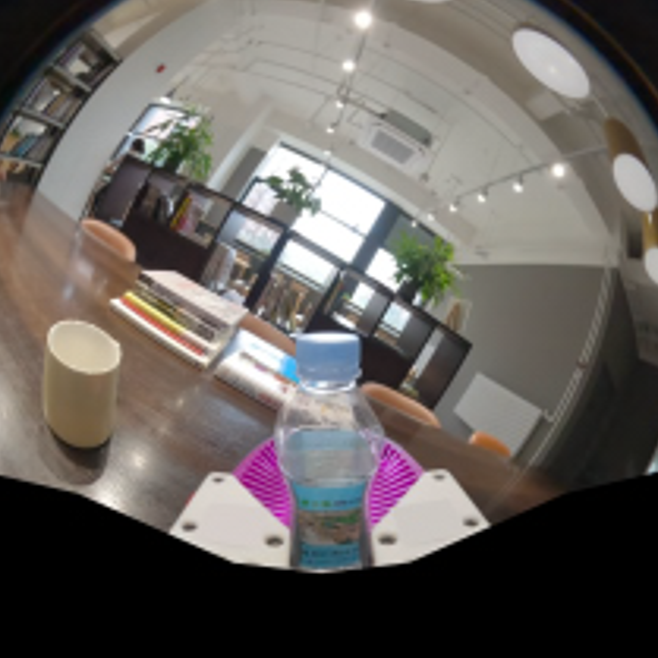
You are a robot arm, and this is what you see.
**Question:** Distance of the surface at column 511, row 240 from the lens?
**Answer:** ~444 cm

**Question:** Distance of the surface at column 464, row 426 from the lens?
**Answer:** ~361 cm

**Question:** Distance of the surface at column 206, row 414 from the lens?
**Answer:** ~34 cm

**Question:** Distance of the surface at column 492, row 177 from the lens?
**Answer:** ~367 cm

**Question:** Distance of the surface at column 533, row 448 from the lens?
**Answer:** ~229 cm

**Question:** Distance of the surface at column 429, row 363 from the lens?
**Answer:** ~230 cm

